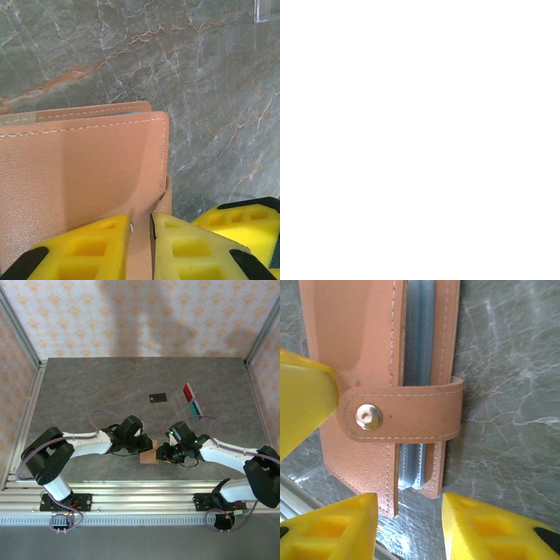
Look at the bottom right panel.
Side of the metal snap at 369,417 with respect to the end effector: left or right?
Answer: The metal snap at 369,417? left.
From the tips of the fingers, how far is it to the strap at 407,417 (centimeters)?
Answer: Roughly 3.7 centimeters.
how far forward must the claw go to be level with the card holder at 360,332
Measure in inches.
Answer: That'd be 1.0 inches.
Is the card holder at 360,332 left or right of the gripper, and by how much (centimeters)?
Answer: Should be 1.9 centimeters left.
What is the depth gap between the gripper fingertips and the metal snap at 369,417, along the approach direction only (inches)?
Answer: Looks like 0.2 inches.
